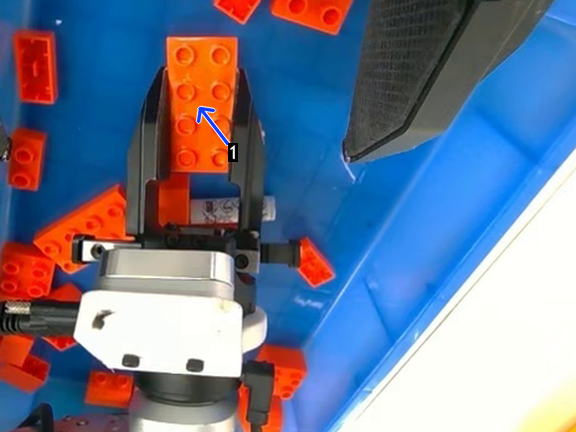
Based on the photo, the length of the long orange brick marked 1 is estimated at 61 mm.
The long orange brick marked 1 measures 29 mm across.
